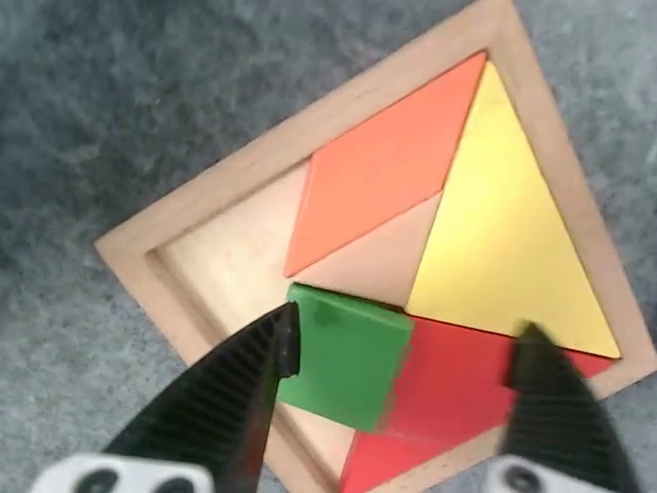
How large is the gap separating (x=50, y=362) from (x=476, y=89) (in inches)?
5.71

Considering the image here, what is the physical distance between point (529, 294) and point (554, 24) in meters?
0.072

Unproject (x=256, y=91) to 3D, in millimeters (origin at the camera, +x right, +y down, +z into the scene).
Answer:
(-18, -39, 123)

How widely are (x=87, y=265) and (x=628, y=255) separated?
16.0 centimetres

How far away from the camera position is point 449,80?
4.60 inches

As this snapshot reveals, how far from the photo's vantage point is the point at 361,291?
5.16 inches

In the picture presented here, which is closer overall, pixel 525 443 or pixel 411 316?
pixel 525 443

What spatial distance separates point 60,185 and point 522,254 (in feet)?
0.420

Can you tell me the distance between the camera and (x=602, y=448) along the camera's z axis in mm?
79

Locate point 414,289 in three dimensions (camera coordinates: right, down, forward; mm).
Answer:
(26, 14, 131)

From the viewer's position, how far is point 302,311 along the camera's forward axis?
128 millimetres

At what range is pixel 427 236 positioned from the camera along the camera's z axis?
12.8 centimetres

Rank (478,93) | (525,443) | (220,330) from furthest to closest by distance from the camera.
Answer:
(220,330), (478,93), (525,443)

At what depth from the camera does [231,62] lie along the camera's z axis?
120 mm

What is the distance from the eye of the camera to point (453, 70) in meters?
0.116

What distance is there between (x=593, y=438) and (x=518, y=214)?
0.061m

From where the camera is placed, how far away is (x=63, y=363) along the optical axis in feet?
0.469

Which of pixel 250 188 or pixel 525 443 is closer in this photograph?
pixel 525 443

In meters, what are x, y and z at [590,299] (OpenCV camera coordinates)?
(0.077, 0.017, 0.135)

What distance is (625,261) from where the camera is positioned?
14.2 centimetres

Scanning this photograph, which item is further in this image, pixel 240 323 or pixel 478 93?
pixel 240 323

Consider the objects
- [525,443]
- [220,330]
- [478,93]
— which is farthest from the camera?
[220,330]

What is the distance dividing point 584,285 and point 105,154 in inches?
5.43
